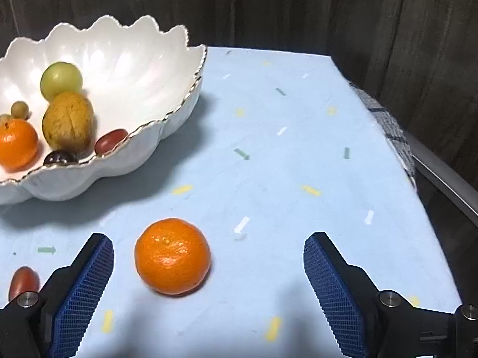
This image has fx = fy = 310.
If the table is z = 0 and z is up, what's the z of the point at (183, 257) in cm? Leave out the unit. 3.0
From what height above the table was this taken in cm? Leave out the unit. 17.4
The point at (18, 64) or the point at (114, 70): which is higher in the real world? point at (18, 64)
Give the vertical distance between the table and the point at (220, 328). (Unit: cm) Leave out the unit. 0.0
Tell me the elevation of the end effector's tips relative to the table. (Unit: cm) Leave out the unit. 6.1
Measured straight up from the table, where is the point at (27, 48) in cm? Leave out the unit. 6.4
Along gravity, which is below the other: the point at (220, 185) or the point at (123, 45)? point at (220, 185)
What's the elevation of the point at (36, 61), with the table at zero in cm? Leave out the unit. 4.6
